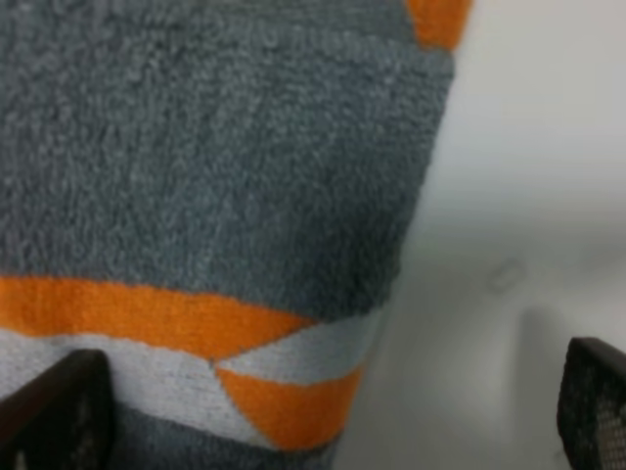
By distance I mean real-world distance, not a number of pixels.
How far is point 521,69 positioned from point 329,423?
0.082m

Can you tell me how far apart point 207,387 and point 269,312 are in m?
0.019

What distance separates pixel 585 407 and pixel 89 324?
0.299ft

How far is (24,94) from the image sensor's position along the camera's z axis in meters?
0.101

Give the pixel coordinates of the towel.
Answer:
[226, 166]

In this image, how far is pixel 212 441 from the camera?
12.0 cm

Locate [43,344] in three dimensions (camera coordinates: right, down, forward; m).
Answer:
(-0.051, 0.020, 0.113)

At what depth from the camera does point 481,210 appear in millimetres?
129

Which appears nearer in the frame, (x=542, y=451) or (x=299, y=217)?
(x=299, y=217)

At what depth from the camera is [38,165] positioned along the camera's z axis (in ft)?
0.340

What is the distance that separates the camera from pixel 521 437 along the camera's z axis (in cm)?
14.9

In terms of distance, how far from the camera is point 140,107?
10.2cm

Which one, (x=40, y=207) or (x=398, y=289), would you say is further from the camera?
(x=398, y=289)

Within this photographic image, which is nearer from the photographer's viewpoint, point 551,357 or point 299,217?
point 299,217

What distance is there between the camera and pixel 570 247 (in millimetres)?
135

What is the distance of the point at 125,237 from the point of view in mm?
108

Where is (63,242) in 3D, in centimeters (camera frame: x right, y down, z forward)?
(-4.5, 0.1, 10.8)
